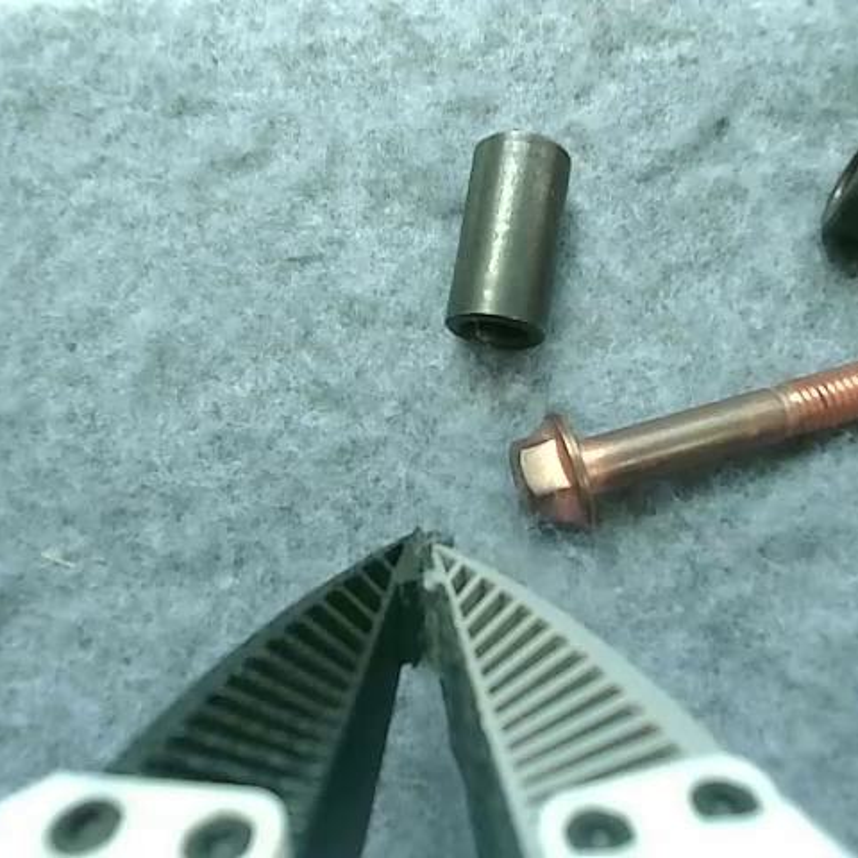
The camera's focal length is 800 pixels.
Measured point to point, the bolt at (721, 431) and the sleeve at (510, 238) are 1.9in apart.
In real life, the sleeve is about 1.4in long.
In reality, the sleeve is 0.7in wide.
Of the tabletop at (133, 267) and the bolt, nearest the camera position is the bolt.
